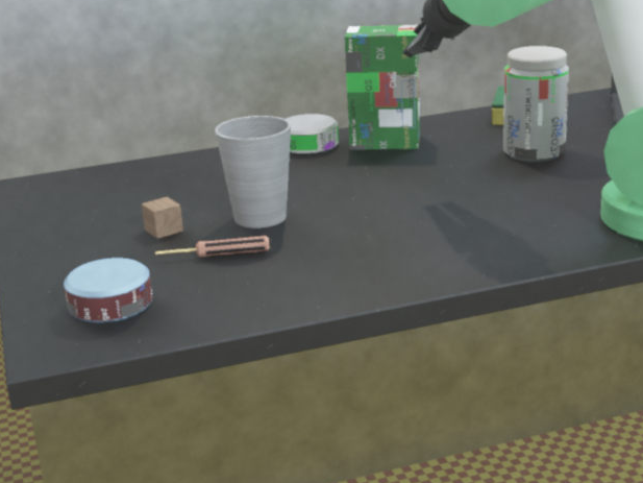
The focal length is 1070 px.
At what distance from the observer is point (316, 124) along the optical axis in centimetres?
148.8

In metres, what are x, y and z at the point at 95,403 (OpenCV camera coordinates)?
(-0.406, 0.290, 1.919)

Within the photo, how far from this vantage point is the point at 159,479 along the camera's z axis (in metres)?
2.021

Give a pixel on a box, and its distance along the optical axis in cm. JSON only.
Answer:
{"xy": [381, 88], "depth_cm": 144.9}

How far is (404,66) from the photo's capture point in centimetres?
143.3

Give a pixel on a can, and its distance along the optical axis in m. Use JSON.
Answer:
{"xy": [107, 290], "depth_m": 1.039}

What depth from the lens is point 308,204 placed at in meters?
1.310

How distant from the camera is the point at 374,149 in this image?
4.872 feet

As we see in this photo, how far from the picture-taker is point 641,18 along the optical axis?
43.49 inches

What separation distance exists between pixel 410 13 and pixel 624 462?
1.008m

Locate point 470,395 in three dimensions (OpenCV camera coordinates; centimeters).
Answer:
(30.1, 31.2, 217.3)

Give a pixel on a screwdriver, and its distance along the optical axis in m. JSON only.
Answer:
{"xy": [227, 246], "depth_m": 1.176}

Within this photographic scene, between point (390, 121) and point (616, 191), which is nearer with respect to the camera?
point (616, 191)

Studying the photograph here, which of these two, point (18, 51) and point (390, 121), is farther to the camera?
point (18, 51)

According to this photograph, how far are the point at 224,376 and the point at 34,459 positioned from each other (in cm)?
56.7

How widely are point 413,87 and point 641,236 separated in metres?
0.414

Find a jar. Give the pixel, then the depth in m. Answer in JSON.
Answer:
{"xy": [536, 103], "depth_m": 1.369}

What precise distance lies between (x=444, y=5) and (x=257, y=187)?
28.9 cm

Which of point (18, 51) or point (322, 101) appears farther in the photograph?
point (322, 101)

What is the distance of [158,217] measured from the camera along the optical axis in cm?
123.1

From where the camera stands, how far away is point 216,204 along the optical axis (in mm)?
1326
